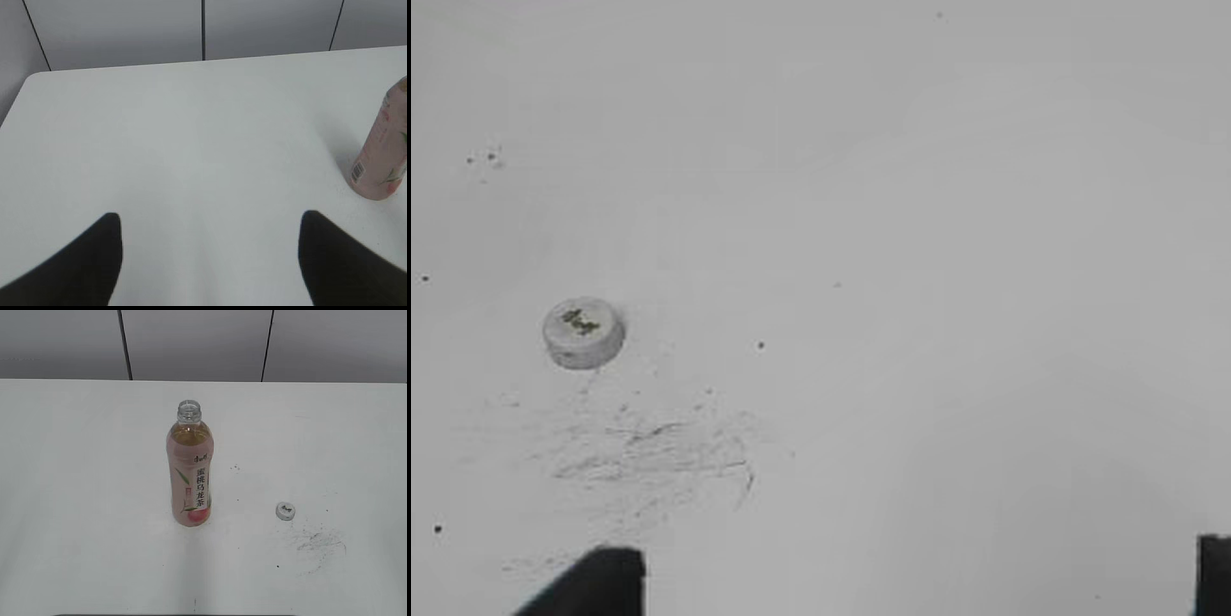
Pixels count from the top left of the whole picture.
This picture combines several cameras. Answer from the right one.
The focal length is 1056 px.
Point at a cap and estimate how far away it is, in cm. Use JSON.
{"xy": [583, 331], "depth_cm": 42.3}
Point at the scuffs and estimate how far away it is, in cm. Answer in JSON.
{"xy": [643, 451], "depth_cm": 40.5}
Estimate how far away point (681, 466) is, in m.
0.40
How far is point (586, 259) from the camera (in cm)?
45.9
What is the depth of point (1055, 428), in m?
0.42
